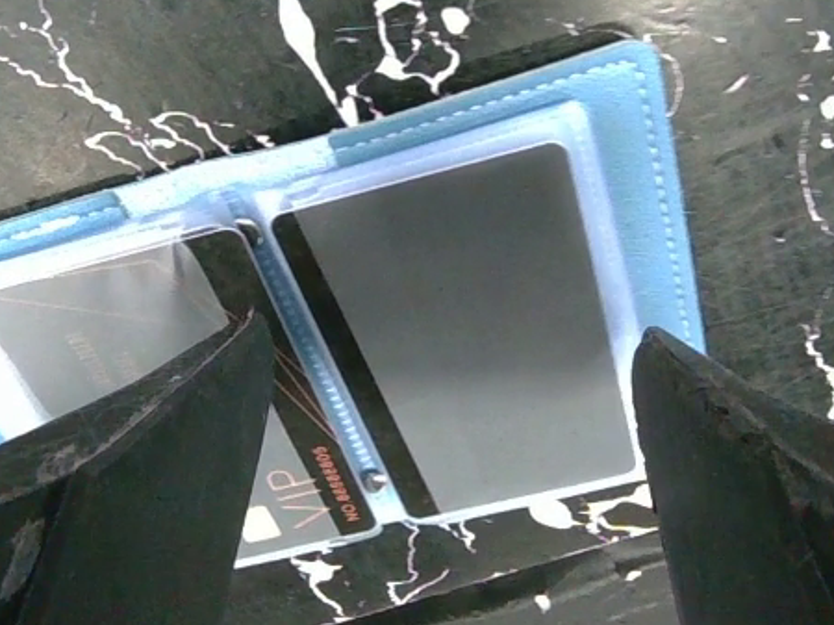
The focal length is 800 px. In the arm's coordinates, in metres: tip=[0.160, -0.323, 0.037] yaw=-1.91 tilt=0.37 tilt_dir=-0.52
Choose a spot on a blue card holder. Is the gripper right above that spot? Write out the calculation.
Blue card holder: pixel (579, 106)
Going straight down, the gripper lands at: (441, 292)
Offset right in the image ≈ 0.026 m
Offset up in the image ≈ 0.039 m
Image right, in the arm's axes = (cos(yaw), sin(yaw)) = (cos(-1.91), sin(-1.91)) = (-0.333, -0.943)
Image up, in the arm's axes = (-sin(yaw), cos(yaw)) = (0.943, -0.333)
Move = offset right × image right + offset up × image up = 0.026 × (-0.333, -0.943) + 0.039 × (0.943, -0.333) = (0.028, -0.038) m
Target = tip + move = (0.160, -0.323) + (0.028, -0.038) = (0.188, -0.361) m
Length of the move = √(0.028² + (-0.038)²) = 0.047 m
Lined up (within 0.02 m)? 0.047 ≥ 0.02, so no
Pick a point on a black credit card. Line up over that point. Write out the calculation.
Black credit card: pixel (93, 323)
Going straight down, the gripper lands at: (441, 292)
Offset right in the image ≈ -0.071 m
Offset up in the image ≈ -0.006 m
Image right, in the arm's axes = (cos(yaw), sin(yaw)) = (cos(-1.91), sin(-1.91)) = (-0.333, -0.943)
Image up, in the arm's axes = (-sin(yaw), cos(yaw)) = (0.943, -0.333)
Move = offset right × image right + offset up × image up = -0.071 × (-0.333, -0.943) + (-0.006) × (0.943, -0.333) = (0.018, 0.069) m
Target = tip + move = (0.160, -0.323) + (0.018, 0.069) = (0.178, -0.254) m
Length of the move = √(0.018² + 0.069²) = 0.071 m
Lined up before the move (within 0.02 m)? 0.071 ≥ 0.02, so no
